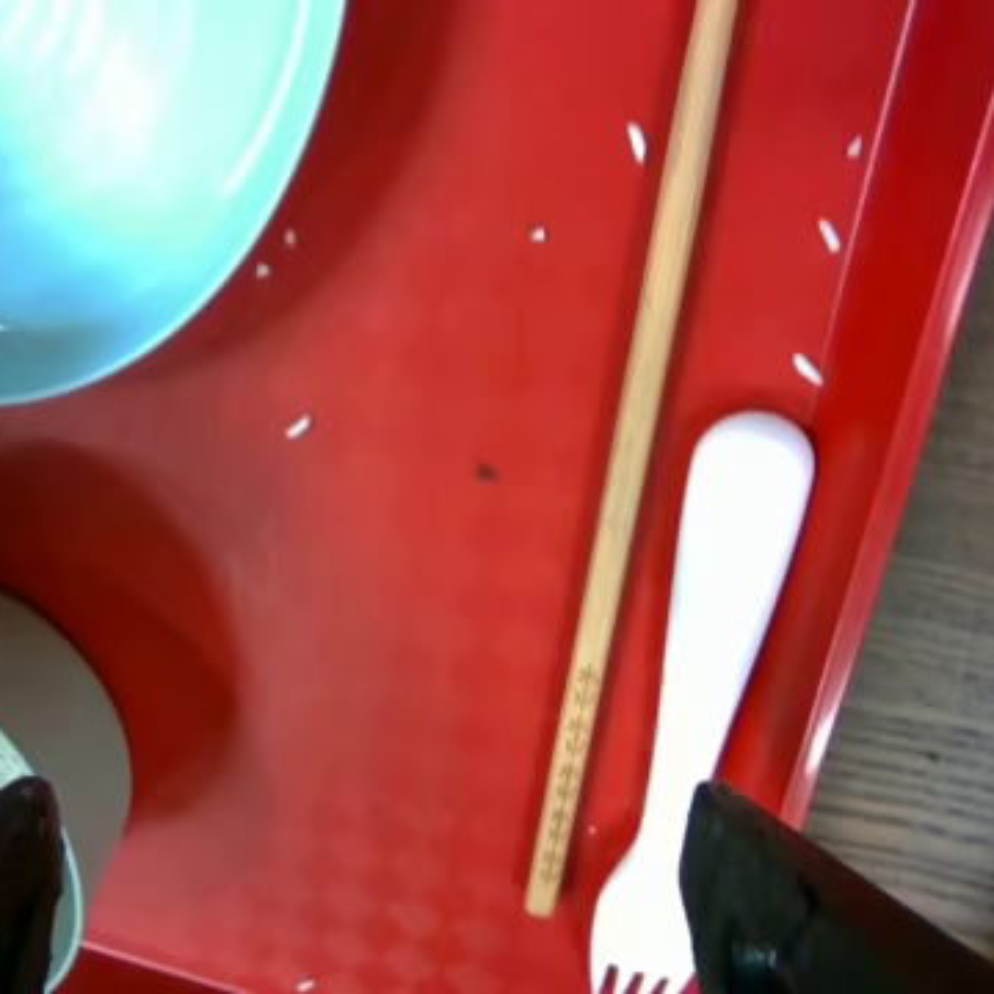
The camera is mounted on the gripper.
Would packing the thin wooden stick located at <694, 167> away shrink the tally of items right of the gripper in the camera's view?
yes
If a marble started at the thin wooden stick located at <694, 167> and rolled straight toward the left edge of the photo, would it cross the photo's centre line?
yes
